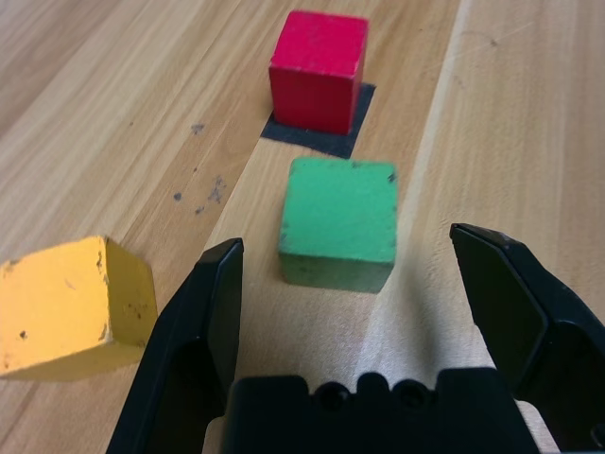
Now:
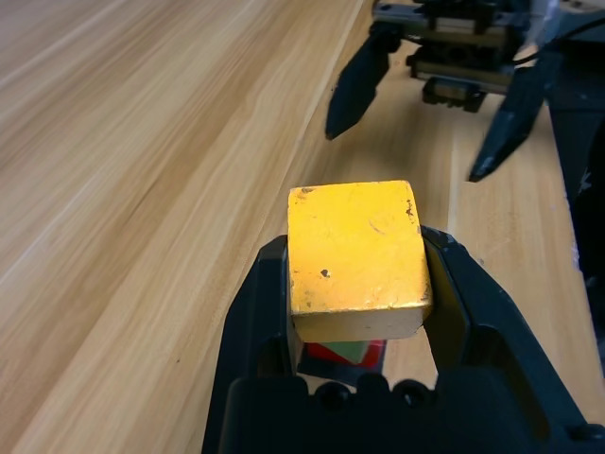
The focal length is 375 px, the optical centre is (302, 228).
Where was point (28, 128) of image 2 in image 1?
out of view
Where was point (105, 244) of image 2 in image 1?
[59, 16]
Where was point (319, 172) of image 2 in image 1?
out of view
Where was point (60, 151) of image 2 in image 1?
out of view
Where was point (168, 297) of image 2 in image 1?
[126, 67]
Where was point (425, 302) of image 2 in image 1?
on the gripper
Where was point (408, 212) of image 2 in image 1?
moved
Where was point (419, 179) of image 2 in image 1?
out of view
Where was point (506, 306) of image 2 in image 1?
on the gripper
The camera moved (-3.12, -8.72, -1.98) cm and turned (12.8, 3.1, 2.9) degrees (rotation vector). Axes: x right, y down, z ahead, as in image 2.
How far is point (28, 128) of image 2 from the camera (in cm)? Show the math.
In image 1: out of view, so can't triangulate
Depth: about 35.7 cm
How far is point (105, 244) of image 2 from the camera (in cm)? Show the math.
In image 1: (59, 16)
Lens distortion: small
Without the rotation = (59, 16) rotated by (-12.8, -3.1, -2.9) degrees = (45, 122)
Parallax in y = 122 - 244 = -122 px
Pixels from centre = 122 - 228 = -106 px
Depth = (focal length * move down - pixels from centre * move ahead) / parallax = (375 * (-8.72) - (-106) * (-1.98)) / (-122) = (-3270 - 209.88) / (-122) = -3479.88 / (-122) = 28.5 cm
